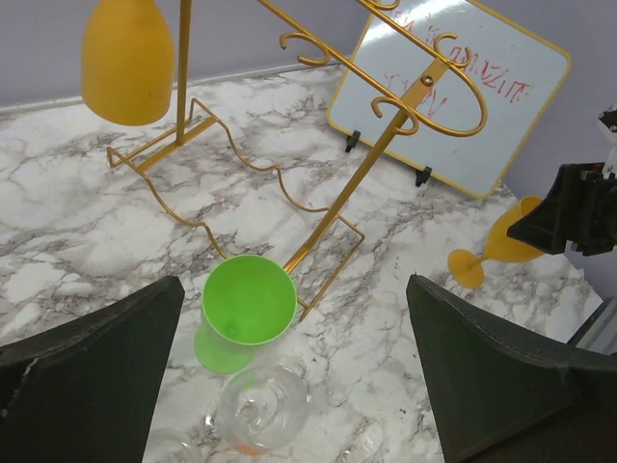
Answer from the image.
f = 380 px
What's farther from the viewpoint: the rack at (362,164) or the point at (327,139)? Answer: The point at (327,139) is the more distant one.
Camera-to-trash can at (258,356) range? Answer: I don't see any trash can in this image.
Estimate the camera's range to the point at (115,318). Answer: Close to 3.9 in.
